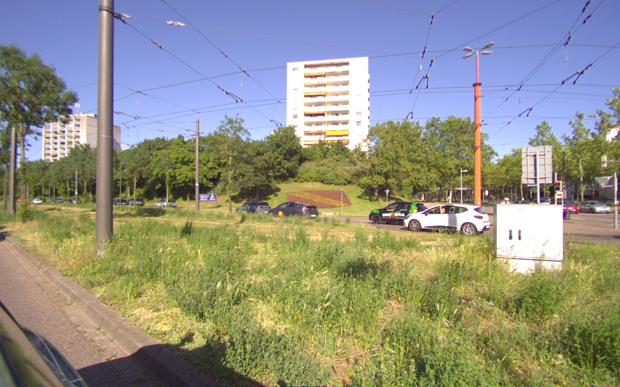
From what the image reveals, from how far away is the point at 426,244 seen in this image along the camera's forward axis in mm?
10572

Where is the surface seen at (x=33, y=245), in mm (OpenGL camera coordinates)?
(-7684, -1472, -9114)

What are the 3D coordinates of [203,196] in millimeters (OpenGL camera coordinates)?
(-14274, -569, -45275)

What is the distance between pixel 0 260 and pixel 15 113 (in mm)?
9907

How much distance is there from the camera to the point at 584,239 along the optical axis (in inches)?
353

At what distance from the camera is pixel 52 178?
6396cm

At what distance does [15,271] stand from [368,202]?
43356 millimetres

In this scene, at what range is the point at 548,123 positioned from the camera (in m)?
53.8

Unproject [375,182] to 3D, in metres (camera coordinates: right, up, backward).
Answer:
(9.58, 1.31, -44.28)

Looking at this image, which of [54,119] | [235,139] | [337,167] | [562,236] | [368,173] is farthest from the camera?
[337,167]

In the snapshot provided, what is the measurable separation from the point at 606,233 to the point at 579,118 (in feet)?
120

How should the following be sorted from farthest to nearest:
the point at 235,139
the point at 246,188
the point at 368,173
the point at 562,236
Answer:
the point at 368,173
the point at 246,188
the point at 235,139
the point at 562,236

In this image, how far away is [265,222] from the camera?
1918 cm

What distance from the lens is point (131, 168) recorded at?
37166 mm

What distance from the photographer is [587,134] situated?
43880mm

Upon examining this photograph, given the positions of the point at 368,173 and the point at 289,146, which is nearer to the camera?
the point at 368,173

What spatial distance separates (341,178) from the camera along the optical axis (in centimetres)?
5314

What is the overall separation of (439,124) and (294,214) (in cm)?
6212

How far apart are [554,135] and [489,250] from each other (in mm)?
59867

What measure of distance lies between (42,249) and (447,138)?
73.9 meters

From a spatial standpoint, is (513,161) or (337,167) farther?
(513,161)

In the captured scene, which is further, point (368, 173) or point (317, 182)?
point (317, 182)

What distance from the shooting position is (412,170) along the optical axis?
153 ft
